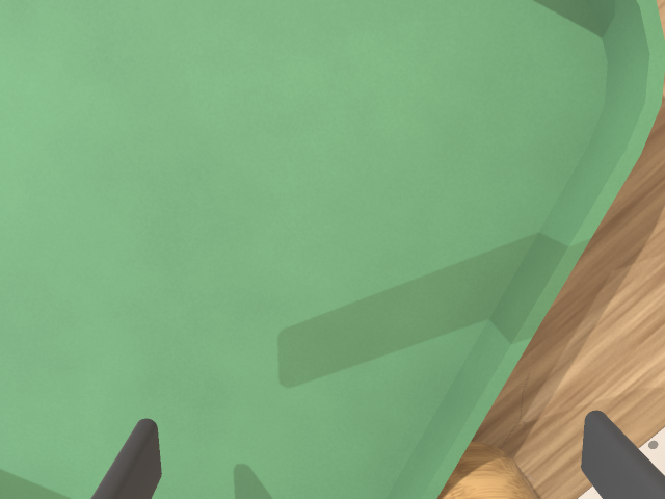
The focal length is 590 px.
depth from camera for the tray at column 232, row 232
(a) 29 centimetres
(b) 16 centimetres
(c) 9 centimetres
(b) 16 centimetres
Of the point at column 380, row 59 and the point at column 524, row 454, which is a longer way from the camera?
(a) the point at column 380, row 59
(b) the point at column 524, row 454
(b) the point at column 524, row 454
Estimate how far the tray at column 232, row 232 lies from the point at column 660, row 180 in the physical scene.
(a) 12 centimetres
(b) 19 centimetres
(a) 12 centimetres
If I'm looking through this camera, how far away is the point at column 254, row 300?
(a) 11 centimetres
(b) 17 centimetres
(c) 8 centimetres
(b) 17 centimetres
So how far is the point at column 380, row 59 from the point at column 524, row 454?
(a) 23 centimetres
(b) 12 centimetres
(b) 12 centimetres
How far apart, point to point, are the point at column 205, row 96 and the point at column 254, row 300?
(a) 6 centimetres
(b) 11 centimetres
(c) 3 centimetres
(a) 6 centimetres
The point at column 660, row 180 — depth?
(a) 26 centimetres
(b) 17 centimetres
(b) 17 centimetres
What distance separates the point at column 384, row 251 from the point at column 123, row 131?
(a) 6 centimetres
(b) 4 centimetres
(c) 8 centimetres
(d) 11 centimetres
(c) 8 centimetres
